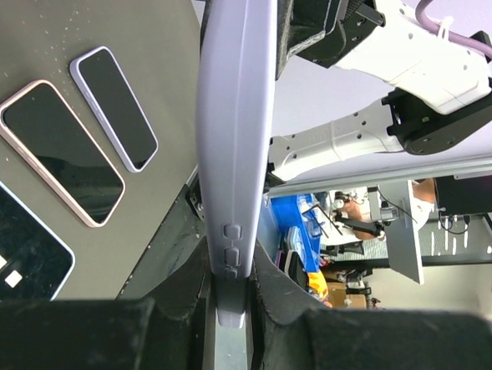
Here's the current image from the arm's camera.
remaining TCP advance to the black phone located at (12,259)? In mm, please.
~53 millimeters

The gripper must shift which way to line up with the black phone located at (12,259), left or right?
left

